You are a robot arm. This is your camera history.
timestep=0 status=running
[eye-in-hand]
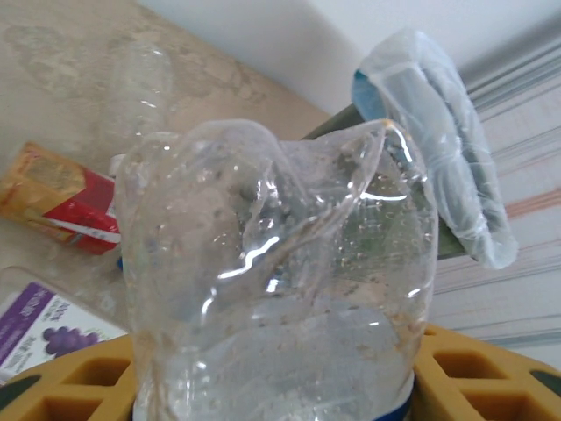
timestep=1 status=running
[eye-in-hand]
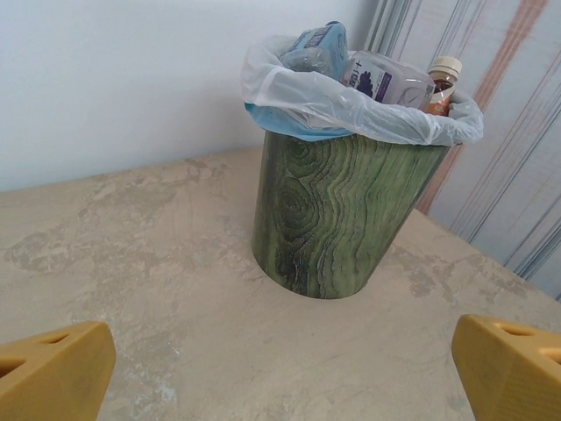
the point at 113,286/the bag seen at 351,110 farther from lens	point at 113,286
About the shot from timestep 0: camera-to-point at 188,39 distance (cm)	51.7
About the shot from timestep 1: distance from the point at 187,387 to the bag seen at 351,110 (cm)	30.0
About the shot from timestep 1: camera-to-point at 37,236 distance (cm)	44.5
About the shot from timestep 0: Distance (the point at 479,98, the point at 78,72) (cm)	72.8
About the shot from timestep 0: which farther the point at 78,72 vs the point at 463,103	point at 463,103
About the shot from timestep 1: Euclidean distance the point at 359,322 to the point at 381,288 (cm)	8.1
